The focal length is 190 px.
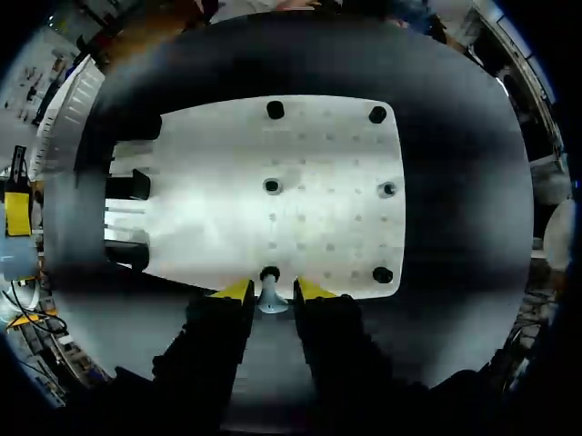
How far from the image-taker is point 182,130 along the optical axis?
0.15 metres

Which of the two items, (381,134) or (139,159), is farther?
(139,159)

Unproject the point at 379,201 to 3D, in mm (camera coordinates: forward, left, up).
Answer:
(127, -72, 8)

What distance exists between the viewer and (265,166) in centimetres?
13.7

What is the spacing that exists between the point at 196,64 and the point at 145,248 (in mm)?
210

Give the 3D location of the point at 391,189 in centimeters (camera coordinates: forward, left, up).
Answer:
(11.6, -7.6, 1.6)

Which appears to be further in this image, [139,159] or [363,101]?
[139,159]

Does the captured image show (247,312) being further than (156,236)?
No

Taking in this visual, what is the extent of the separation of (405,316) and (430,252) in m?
0.06

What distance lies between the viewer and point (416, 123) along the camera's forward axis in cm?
13.1

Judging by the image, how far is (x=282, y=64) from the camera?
0.15 m

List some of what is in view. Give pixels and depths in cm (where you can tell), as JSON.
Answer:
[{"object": "small white earbud", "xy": [271, 301], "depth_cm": 9.5}, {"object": "black peg", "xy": [270, 272]}, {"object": "board", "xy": [300, 182], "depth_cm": 13.3}]

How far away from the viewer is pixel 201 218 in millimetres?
140

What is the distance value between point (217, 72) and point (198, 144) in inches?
3.61

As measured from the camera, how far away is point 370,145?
0.424 ft

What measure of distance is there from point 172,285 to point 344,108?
21.2 cm

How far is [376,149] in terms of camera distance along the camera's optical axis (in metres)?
0.13

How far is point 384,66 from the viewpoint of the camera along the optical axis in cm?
13.6
